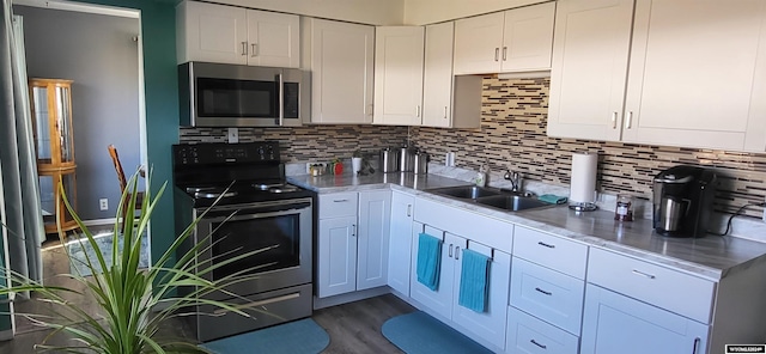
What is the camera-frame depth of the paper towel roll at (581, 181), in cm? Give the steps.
Edge pixels: (585, 152), (582, 202)
Real size parallel to the image plane: about 28.3 cm
Size in pixels = sqrt((585 - 582)^2 + (202 - 152)^2) = 50 px
Focal length: about 490 px
Depth = focal length * real size / size in pixels = 490 * 28.3 / 50 = 277.3 cm
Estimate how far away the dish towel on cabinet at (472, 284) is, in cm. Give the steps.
Edge pixels: (476, 251), (472, 310)
Real size parallel to the image plane: about 34.2 cm
Size in pixels = sqrt((476 - 472)^2 + (310 - 251)^2) = 59 px
Depth = focal length * real size / size in pixels = 490 * 34.2 / 59 = 284.0 cm
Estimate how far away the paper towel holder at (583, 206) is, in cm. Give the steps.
Edge pixels: (568, 207), (598, 207)
Real size parallel to the image plane: about 17.0 cm
Size in pixels = 598 - 568 = 30 px
Depth = focal length * real size / size in pixels = 490 * 17.0 / 30 = 277.7 cm
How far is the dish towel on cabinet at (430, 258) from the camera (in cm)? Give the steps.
Edge pixels: (431, 235), (427, 287)
Real size parallel to the image plane: about 34.0 cm
Size in pixels = sqrt((431 - 427)^2 + (287 - 235)^2) = 52 px
Depth = focal length * real size / size in pixels = 490 * 34.0 / 52 = 320.4 cm
